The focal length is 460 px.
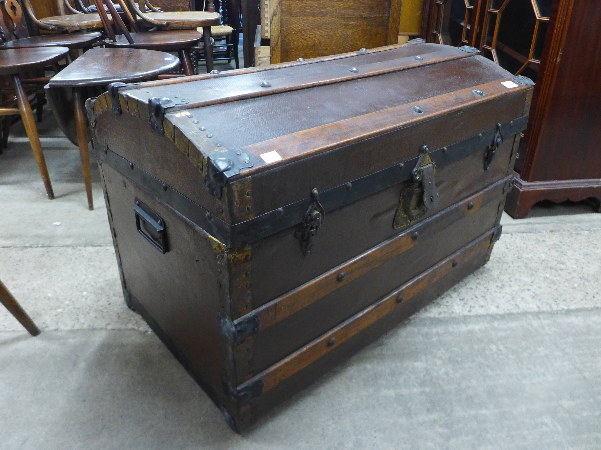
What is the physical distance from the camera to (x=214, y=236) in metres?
1.01

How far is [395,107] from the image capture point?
127 centimetres

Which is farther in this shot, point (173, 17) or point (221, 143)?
point (173, 17)

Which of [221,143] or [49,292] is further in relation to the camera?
[49,292]

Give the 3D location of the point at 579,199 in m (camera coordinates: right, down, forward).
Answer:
(1.43, -0.13, 2.36)

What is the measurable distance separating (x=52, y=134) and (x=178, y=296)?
284 cm

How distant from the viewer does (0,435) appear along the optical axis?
4.04ft

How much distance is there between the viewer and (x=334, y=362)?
1420 mm

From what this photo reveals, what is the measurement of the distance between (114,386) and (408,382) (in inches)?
35.1

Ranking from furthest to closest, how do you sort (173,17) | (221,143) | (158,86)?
(173,17) > (158,86) > (221,143)

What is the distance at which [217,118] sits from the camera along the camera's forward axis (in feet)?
3.47

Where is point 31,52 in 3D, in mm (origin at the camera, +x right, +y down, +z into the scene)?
(-1414, -905, 2416)

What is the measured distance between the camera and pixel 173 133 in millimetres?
992

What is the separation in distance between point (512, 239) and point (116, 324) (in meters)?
1.76

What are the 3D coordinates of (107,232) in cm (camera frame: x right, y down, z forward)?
(-92, 3, 220)

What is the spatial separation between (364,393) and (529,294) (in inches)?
34.1

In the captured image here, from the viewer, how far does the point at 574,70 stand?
2035 millimetres

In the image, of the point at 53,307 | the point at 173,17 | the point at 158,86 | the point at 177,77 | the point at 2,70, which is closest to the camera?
the point at 158,86

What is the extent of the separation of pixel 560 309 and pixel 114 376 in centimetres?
159

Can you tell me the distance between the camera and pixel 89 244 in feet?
6.87

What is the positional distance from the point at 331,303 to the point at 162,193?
55 centimetres

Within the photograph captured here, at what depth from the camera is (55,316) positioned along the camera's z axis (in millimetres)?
1662

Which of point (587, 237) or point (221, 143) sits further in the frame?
point (587, 237)
